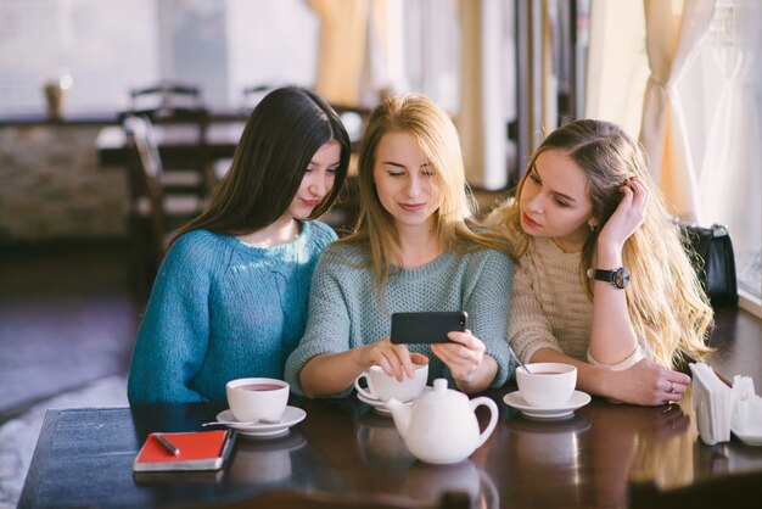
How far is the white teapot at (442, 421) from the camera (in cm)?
272.4
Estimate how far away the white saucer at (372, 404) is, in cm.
299.6
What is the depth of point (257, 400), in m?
2.880
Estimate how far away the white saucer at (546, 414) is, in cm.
295.8
